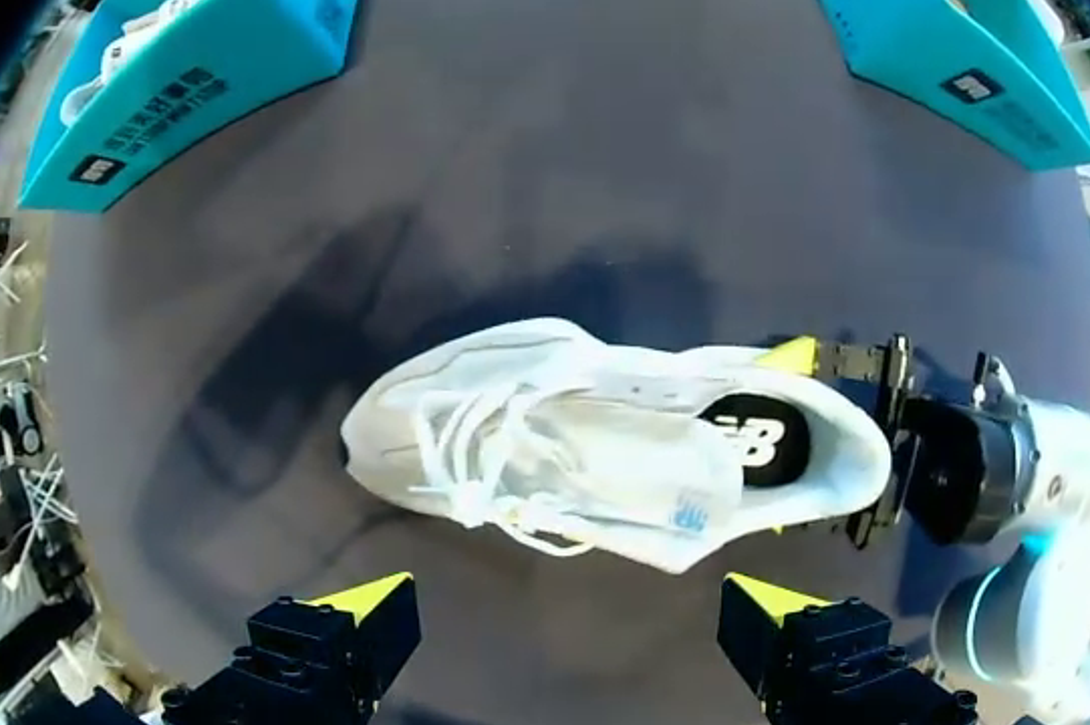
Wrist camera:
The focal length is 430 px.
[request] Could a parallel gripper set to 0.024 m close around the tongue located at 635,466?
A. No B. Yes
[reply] A
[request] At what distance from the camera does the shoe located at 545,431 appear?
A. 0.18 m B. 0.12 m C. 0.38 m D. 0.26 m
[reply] A
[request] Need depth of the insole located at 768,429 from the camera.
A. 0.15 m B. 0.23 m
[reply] B
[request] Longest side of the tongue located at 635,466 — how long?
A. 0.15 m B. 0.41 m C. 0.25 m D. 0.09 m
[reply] D
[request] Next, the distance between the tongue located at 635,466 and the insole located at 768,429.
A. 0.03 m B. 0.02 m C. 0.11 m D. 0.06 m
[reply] C
